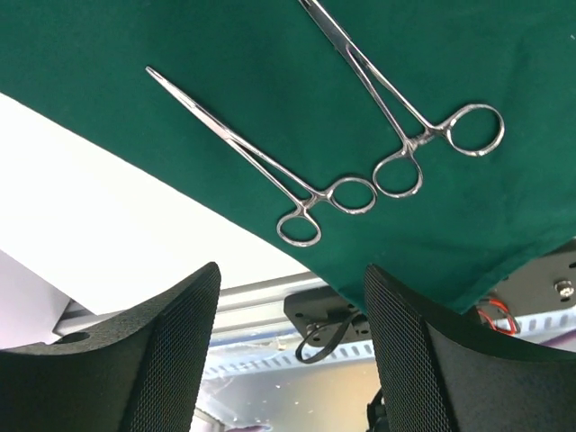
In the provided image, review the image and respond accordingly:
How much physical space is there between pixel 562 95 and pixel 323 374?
306 millimetres

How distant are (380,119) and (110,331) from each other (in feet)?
0.441

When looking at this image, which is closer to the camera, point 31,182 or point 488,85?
point 488,85

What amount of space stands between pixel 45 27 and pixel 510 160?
0.210 meters

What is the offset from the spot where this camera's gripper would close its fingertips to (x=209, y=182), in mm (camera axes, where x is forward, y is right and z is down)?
(38, -44, -40)

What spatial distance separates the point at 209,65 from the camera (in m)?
0.143

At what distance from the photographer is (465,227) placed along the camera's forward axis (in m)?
0.203

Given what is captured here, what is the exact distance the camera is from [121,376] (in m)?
0.063

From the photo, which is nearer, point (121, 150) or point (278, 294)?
point (121, 150)

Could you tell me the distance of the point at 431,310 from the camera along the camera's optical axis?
0.296ft

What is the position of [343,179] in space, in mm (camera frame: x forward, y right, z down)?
(181, 25, -20)

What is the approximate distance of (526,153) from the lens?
16.7cm

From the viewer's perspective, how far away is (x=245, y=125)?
0.535 ft

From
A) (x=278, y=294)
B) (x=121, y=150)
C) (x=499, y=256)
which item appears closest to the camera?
(x=121, y=150)

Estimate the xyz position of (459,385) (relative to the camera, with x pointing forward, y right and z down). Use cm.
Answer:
(6.3, 3.0, 3.0)

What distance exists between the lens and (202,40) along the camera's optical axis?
0.137 meters

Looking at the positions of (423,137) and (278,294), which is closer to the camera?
(423,137)

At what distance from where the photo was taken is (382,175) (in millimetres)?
180

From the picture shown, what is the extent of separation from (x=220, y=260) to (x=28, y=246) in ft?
0.424

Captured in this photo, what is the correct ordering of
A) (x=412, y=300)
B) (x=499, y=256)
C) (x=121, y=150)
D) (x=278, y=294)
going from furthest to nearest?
(x=278, y=294), (x=499, y=256), (x=121, y=150), (x=412, y=300)

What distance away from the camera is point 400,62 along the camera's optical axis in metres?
0.140

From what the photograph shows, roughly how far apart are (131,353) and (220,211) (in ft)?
0.455

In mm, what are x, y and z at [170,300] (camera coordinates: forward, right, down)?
(96, -34, 22)

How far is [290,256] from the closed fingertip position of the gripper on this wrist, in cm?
7.8

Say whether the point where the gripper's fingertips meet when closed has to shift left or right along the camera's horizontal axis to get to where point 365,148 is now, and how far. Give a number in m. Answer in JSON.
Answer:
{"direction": "right", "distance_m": 0.036}

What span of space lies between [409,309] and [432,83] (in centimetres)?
10.1

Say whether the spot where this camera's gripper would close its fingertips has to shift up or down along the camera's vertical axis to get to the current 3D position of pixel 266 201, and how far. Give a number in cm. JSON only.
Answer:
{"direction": "up", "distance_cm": 3.0}
